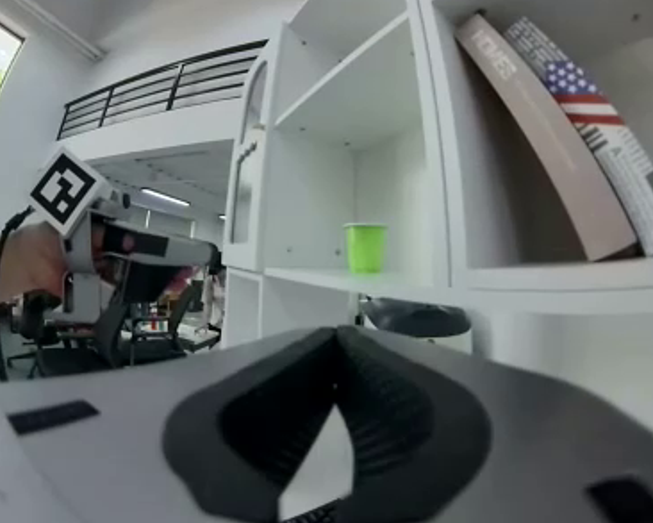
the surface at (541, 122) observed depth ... 0.163m
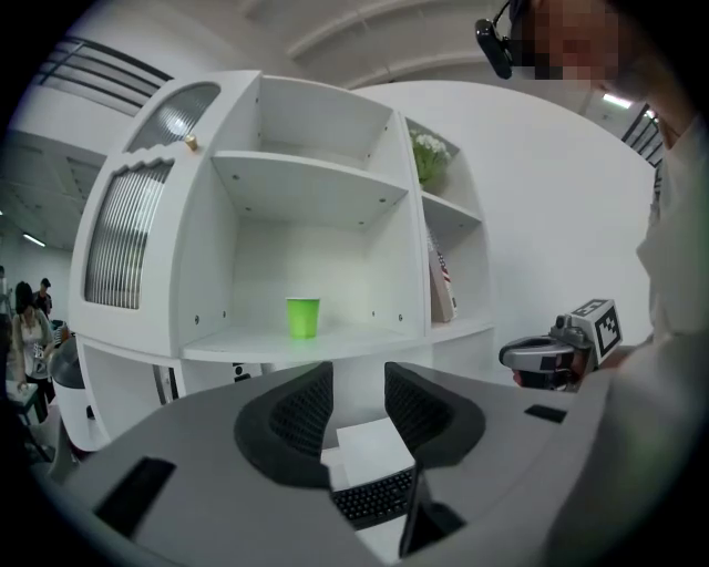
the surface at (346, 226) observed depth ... 0.501m
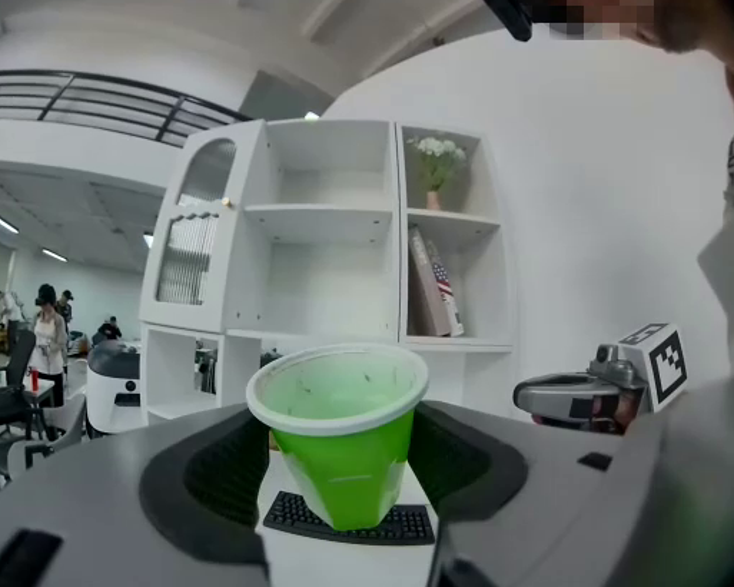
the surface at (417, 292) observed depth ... 0.538m
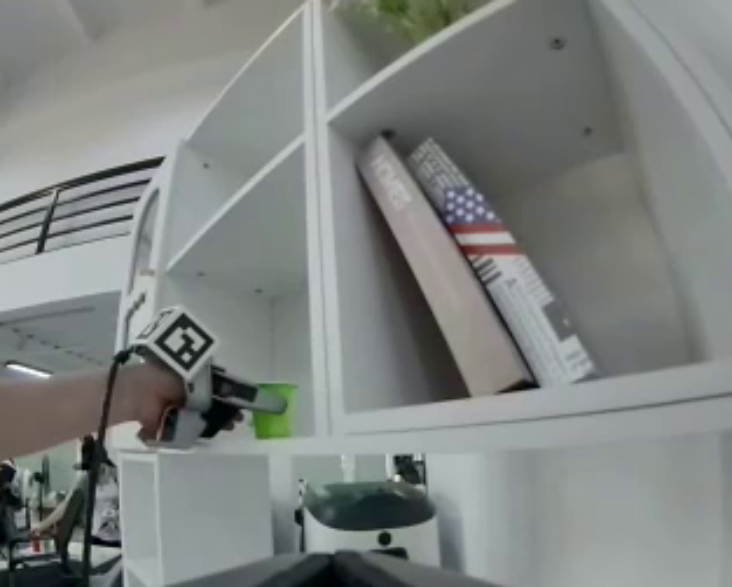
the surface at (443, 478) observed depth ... 1.269m
